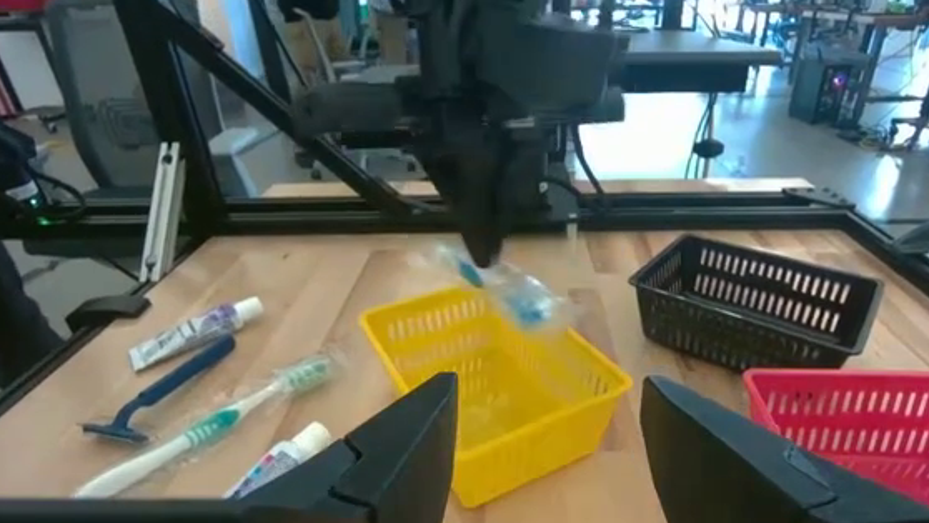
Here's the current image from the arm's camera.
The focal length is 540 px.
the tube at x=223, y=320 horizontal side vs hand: left
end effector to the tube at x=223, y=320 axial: 30.8 centimeters
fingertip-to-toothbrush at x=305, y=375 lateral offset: left by 15.6 centimeters
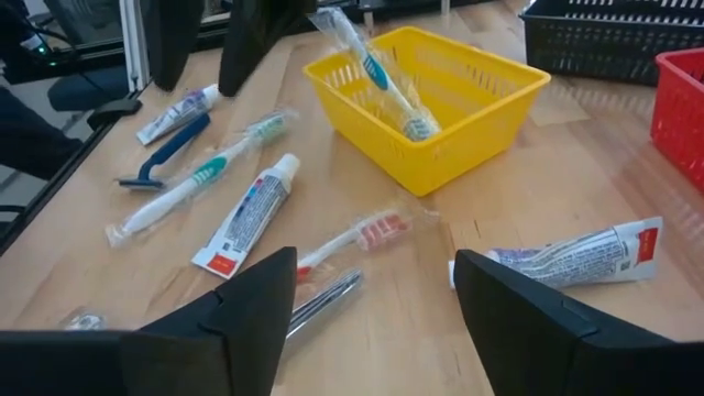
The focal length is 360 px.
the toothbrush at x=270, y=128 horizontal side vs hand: left
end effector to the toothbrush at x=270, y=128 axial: 23.1 centimeters
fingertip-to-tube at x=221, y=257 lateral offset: left by 9.5 centimeters
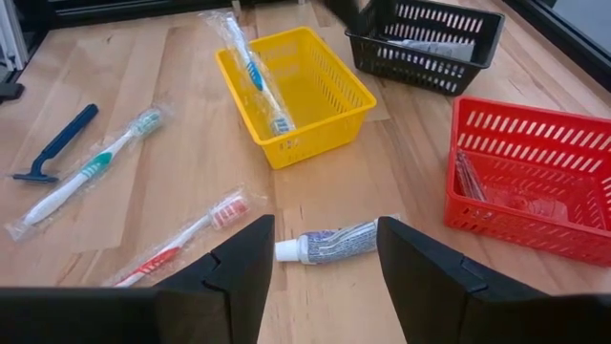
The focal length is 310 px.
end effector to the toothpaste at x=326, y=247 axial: 10.8 centimeters
